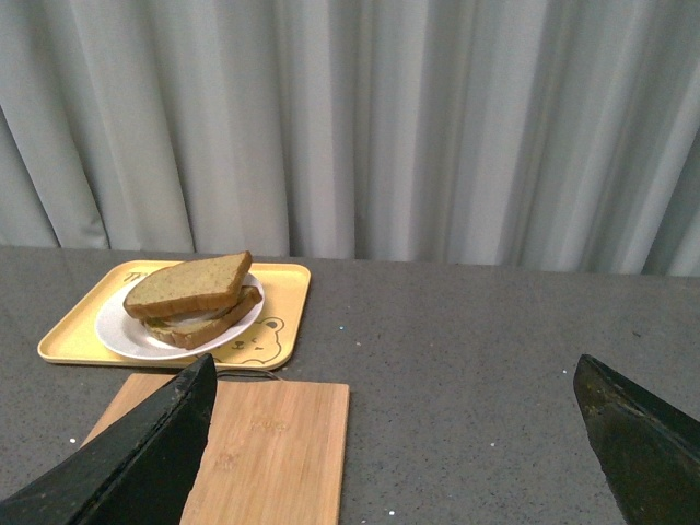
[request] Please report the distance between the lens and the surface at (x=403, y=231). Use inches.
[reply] 27.8
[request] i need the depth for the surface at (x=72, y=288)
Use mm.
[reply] 651
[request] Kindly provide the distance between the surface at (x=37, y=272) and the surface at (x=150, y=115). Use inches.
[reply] 12.7
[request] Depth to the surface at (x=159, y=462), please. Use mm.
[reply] 75
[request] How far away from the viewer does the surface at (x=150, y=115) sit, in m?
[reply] 0.612
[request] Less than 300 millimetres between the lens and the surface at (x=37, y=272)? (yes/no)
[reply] no
